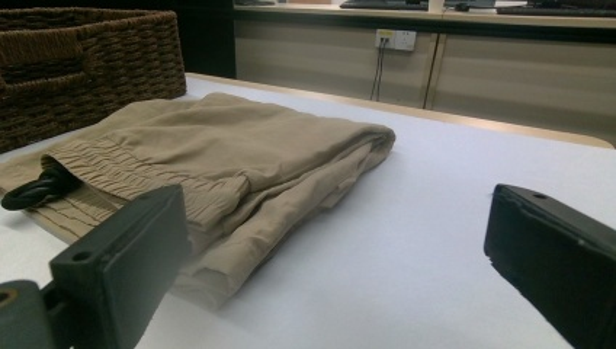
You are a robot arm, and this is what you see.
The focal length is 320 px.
depth from camera for point (x=159, y=240)
Answer in mm. No need to be exact. Digits only.

74

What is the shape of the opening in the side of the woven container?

Roughly rectangular

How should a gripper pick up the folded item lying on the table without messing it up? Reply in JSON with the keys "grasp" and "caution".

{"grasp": "pinch all the folded layers together and lift slowly", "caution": "avoid pulling on a single layer or the cord, which could undo the fold"}

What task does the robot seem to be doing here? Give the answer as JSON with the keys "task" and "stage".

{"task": "handling or folding clothing, perhaps to put it in the basket", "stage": "the garment is folded on the table and the gripper is open"}

What depth does the camera see point (x=286, y=51) at in mm? No need to be exact. Digits only.

1616

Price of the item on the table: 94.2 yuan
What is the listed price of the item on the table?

94.2 yuan

What's the depth of point (x=131, y=325) in this frame in mm? No need to be exact. Digits only.

63

Is the black drawstring near (x=35, y=191) in front of the dark brown wicker basket near (x=89, y=66), as seen from the camera? (yes/no)

yes

